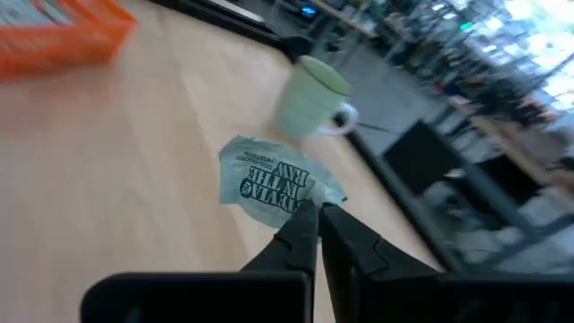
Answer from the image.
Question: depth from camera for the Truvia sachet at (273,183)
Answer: 12.3 cm from the camera.

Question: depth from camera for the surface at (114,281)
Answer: 3.5 cm from the camera.

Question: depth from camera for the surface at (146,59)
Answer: 38.2 cm from the camera.

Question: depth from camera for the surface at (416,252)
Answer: 42.4 cm from the camera.

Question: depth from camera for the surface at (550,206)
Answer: 237.7 cm from the camera.

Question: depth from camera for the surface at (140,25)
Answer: 43.4 cm from the camera.

